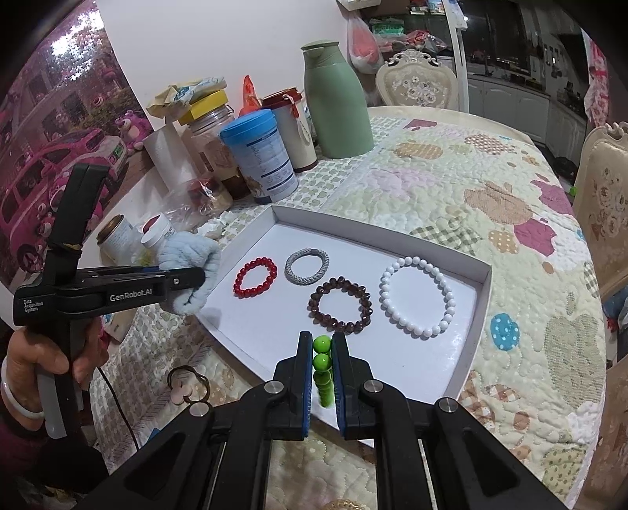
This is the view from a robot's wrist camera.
I need to know: is the fluffy blue scrunchie at (188, 255) over 0.34 metres from the camera?
Answer:
No.
I'm trying to tell which is farther from the camera, pixel (288, 290) or the green flask at (337, 105).
Answer:
The green flask at (337, 105).
Relative to the camera, is pixel (425, 306) farther off than pixel (429, 144)?
Answer:
No.
Can you tell how far pixel (358, 265) is from the camera in metres? A rough figure will do.
Answer:
About 0.30 metres.
which is deeper pixel (276, 202) or pixel (321, 317)
Answer:
Pixel (276, 202).
